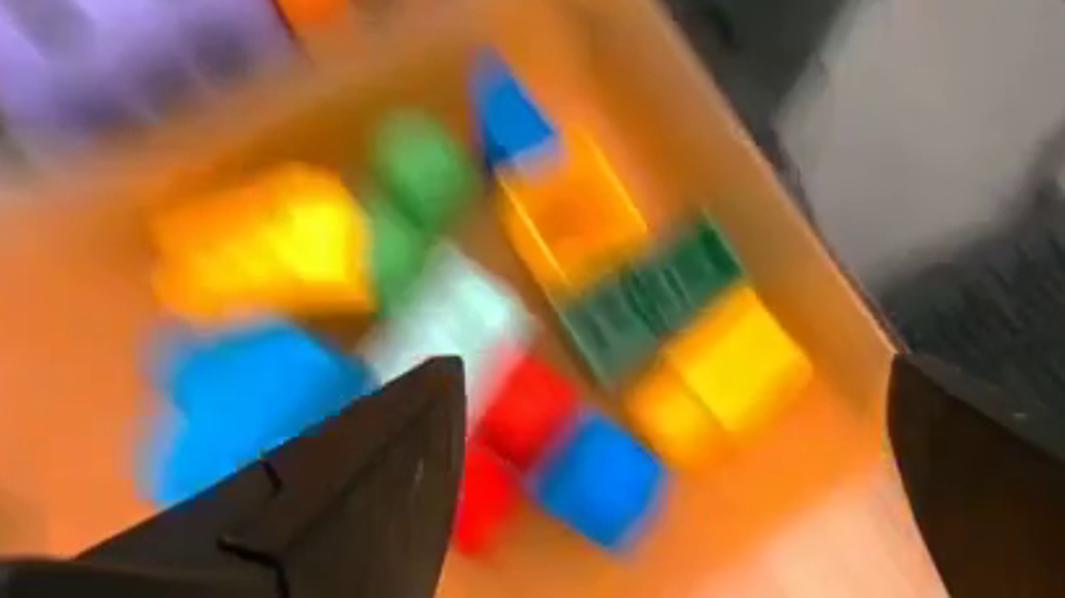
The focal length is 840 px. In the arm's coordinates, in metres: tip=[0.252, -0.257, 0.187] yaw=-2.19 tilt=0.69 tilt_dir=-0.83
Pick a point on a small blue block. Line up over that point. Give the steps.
Small blue block: pixel (598, 487)
Spot straight below the gripper: (544, 461)
Gap right in the picture ≈ 0.014 m
Gap up in the picture ≈ -0.007 m
Picture right, in the arm's axes = (cos(yaw), sin(yaw)) = (cos(-2.19), sin(-2.19)) = (-0.580, -0.814)
Picture up, in the arm's axes = (-sin(yaw), cos(yaw)) = (0.814, -0.580)
Move = gap right × picture right + gap up × picture up = 0.014 × (-0.580, -0.814) + (-0.007) × (0.814, -0.580) = (-0.014, -0.007) m
Target = tip + move = (0.252, -0.257) + (-0.014, -0.007) = (0.238, -0.264) m
Distance to move = √((-0.014)² + (-0.007)²) = 0.016 m
Already lined up (within 0.02 m)? 0.016 < 0.02, so yes
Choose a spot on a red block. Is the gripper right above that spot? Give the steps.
Red block: pixel (523, 425)
Spot straight below the gripper: (544, 461)
Gap right in the picture ≈ -0.006 m
Gap up in the picture ≈ 0.012 m
Picture right, in the arm's axes = (cos(yaw), sin(yaw)) = (cos(-2.19), sin(-2.19)) = (-0.580, -0.814)
Picture up, in the arm's axes = (-sin(yaw), cos(yaw)) = (0.814, -0.580)
Move = gap right × picture right + gap up × picture up = -0.006 × (-0.580, -0.814) + 0.012 × (0.814, -0.580) = (0.013, -0.002) m
Target = tip + move = (0.252, -0.257) + (0.013, -0.002) = (0.265, -0.259) m
Distance to move = √(0.013² + (-0.002)²) = 0.013 m
Lined up (within 0.02 m)? 0.013 < 0.02, so yes
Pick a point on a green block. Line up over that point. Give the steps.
Green block: pixel (419, 159)
Spot straight below the gripper: (544, 461)
Gap right in the picture ≈ -0.042 m
Gap up in the picture ≈ 0.092 m
Picture right, in the arm's axes = (cos(yaw), sin(yaw)) = (cos(-2.19), sin(-2.19)) = (-0.580, -0.814)
Picture up, in the arm's axes = (-sin(yaw), cos(yaw)) = (0.814, -0.580)
Move = gap right × picture right + gap up × picture up = -0.042 × (-0.580, -0.814) + 0.092 × (0.814, -0.580) = (0.099, -0.019) m
Target = tip + move = (0.252, -0.257) + (0.099, -0.019) = (0.351, -0.276) m
Distance to move = √(0.099² + (-0.019)²) = 0.101 m
Already lined up (within 0.02 m)? 0.101 ≥ 0.02, so no
